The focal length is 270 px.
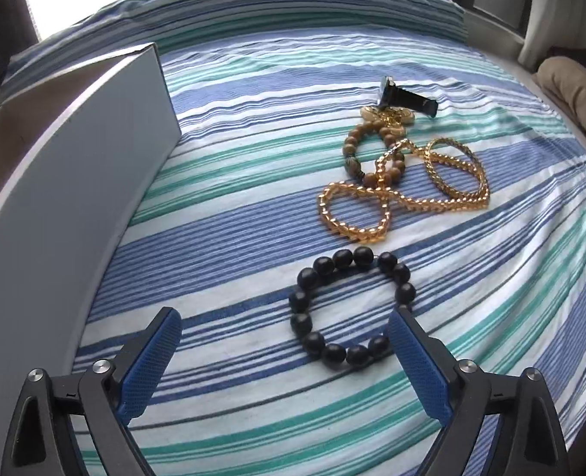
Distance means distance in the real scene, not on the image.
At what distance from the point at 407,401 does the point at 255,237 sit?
141mm

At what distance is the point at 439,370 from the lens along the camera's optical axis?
0.069 metres

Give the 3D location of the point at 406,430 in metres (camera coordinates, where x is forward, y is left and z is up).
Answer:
(0.112, -0.066, -0.109)

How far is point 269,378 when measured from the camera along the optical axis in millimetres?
130

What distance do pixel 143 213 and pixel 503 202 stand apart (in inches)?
12.63

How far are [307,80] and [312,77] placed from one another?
0.035 feet

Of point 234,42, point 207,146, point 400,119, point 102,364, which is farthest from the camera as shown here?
point 234,42

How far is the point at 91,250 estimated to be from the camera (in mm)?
140

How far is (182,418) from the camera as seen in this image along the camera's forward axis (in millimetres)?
114

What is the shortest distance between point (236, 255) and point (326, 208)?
0.068m

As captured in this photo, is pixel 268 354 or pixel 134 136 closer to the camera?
pixel 268 354

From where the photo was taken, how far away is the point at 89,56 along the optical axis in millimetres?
304

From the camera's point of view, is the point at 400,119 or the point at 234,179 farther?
the point at 400,119

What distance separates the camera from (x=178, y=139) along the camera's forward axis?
0.731 ft

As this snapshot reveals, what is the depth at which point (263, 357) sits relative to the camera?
136mm

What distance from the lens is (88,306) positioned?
0.139 metres

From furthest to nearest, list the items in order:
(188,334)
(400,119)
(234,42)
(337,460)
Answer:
(234,42), (400,119), (188,334), (337,460)

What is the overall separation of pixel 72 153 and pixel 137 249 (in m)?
0.084

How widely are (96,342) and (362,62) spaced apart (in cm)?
45.0

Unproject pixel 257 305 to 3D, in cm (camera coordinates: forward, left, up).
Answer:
(15.1, 2.1, -3.9)

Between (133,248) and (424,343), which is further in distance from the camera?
(133,248)

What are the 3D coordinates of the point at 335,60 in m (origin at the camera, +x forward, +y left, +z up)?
(0.327, -0.066, 0.261)

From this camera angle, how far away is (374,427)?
11.5cm
